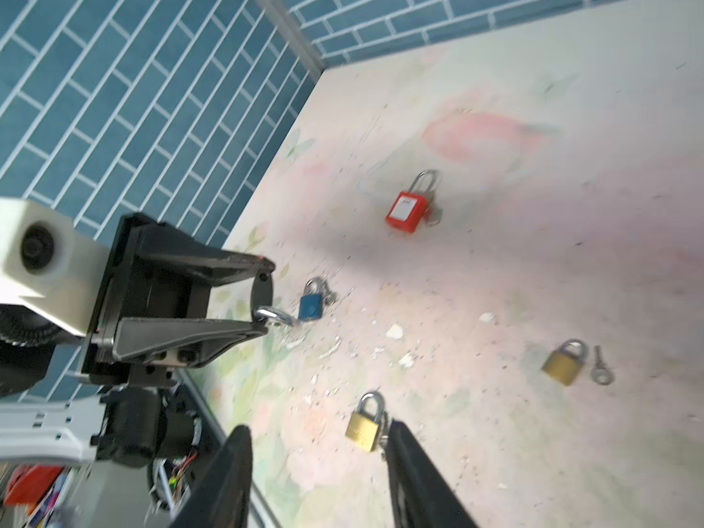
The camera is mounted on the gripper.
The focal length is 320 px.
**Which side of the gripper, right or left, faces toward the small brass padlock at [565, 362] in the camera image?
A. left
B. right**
B

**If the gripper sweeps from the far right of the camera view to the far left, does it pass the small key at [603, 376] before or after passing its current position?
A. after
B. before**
B

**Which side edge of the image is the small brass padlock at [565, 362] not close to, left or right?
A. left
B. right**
A

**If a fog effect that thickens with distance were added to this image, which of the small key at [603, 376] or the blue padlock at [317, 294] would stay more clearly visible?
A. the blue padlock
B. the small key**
B

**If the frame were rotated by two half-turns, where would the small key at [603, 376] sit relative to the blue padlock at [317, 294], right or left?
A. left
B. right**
B

